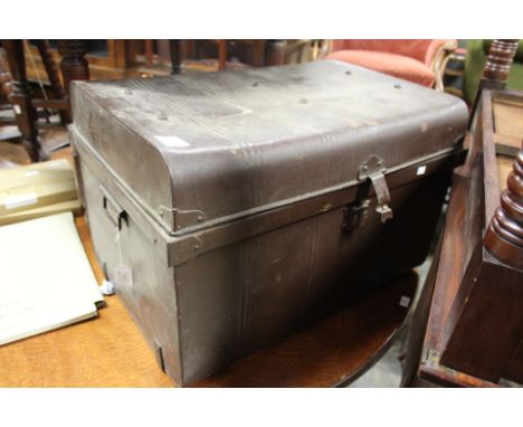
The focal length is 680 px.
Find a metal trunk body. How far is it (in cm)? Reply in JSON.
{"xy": [258, 196], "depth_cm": 124.1}
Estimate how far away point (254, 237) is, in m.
1.274
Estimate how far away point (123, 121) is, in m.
1.265
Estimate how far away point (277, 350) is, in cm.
143.1
